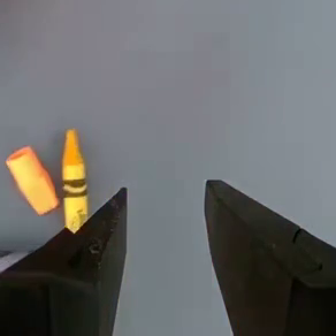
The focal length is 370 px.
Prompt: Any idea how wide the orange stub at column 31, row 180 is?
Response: Approx. 1.2 cm.

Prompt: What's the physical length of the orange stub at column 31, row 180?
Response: Approx. 2.6 cm.

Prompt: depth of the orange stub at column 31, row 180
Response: Approx. 13.5 cm.

